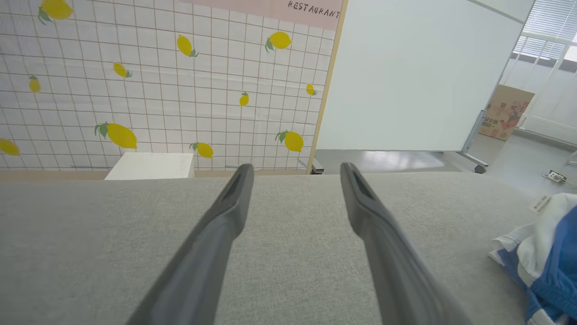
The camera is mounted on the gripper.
Depth check: is the spot at pixel (276, 305) in front of the spot at pixel (502, 22) from the camera's point of view? (Y/N) Y
What depth does the camera see the spot at pixel (397, 207) at? Measure in centimetres. By my estimate, the spot at pixel (397, 207) is 31.9 centimetres from the camera.
What's the z-distance of the spot at pixel (423, 16) from the camera? Measure in centimetres. Looking through the camera, the spot at pixel (423, 16) is about 92.0 centimetres away.
Distance from camera: which is greater, the spot at pixel (52, 256) or the spot at pixel (322, 54)? Of the spot at pixel (52, 256) and the spot at pixel (322, 54), the one with the larger depth is the spot at pixel (322, 54).
From this vantage point, how far off is the spot at pixel (258, 285)? Measure in centimetres. The z-distance from the camera to the spot at pixel (258, 285) is 18.5 centimetres.
Give me the direct distance from the spot at pixel (397, 207) to the spot at pixel (502, 22). Measure in centimetres. The estimated distance from the spot at pixel (502, 22) to the spot at pixel (397, 207) is 138.6 centimetres.
